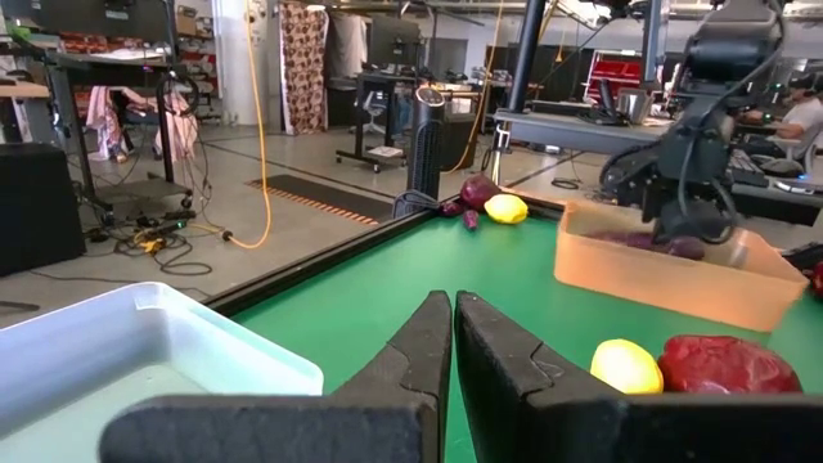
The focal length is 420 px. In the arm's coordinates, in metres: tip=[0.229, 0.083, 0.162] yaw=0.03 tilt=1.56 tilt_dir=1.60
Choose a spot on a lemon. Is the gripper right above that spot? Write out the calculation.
Lemon: at (624, 365)
Where the gripper would land: below the image
Error right in the image ≈ 0.161 m
Error up in the image ≈ 0.161 m
Image right, in the arm's axes = (cos(yaw), sin(yaw)) = (cos(0.03), sin(0.03)) = (1.000, 0.030)
Image up, in the arm's axes = (-sin(yaw), cos(yaw)) = (-0.030, 1.000)
Move = error right · image right + error up · image up = 0.161 · (1.000, 0.030) + 0.161 · (-0.030, 1.000) = (0.156, 0.166) m
Target = tip + move = (0.229, 0.083) + (0.156, 0.166) = (0.385, 0.249) m
Length of the move = √(0.156² + 0.166²) = 0.228 m
Lined up (within 0.02 m)? 0.228 ≥ 0.02, so no
